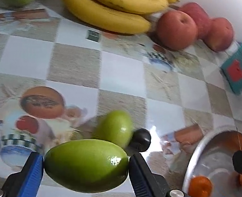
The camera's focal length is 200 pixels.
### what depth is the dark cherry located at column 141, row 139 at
The camera is separated from the dark cherry located at column 141, row 139 by 21.9 cm.

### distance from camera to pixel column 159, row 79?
The camera depth at pixel column 159, row 79 is 29.6 cm.

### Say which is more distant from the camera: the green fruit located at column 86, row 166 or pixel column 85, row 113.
Between pixel column 85, row 113 and the green fruit located at column 86, row 166, the one that lies farther from the camera is pixel column 85, row 113.

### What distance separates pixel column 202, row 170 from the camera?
The camera is separated from pixel column 202, row 170 by 25.8 cm.

